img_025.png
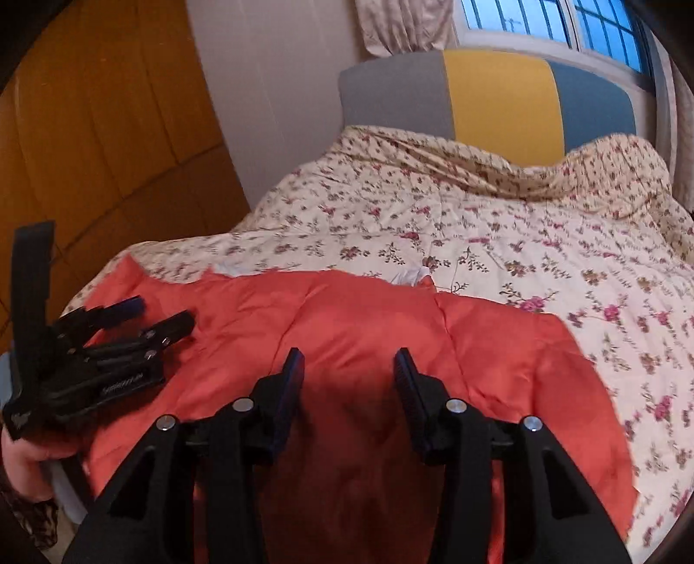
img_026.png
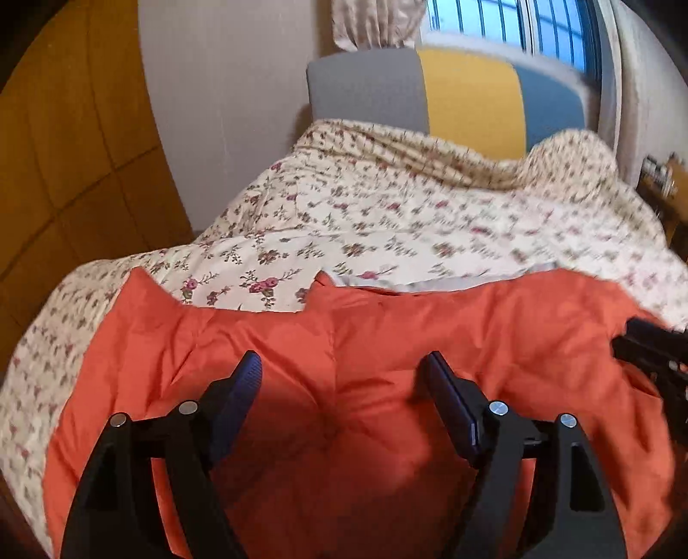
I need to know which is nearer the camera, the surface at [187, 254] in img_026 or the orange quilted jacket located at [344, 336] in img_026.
The orange quilted jacket located at [344, 336] in img_026 is in front.
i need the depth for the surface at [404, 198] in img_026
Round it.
About 52 centimetres.
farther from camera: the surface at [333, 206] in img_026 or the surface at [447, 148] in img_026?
The surface at [447, 148] in img_026 is further away.
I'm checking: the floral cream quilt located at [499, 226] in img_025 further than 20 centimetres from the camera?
yes
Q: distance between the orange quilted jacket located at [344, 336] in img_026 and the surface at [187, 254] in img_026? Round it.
It's about 31 centimetres.
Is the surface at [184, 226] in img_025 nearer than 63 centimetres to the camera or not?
no
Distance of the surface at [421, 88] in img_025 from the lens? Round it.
Close to 65 centimetres.
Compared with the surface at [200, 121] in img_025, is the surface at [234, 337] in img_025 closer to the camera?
yes
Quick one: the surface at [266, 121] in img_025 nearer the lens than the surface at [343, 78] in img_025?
no
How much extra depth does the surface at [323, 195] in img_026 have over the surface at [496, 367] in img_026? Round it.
That's about 40 centimetres.
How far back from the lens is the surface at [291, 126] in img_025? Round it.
Roughly 121 centimetres from the viewpoint.
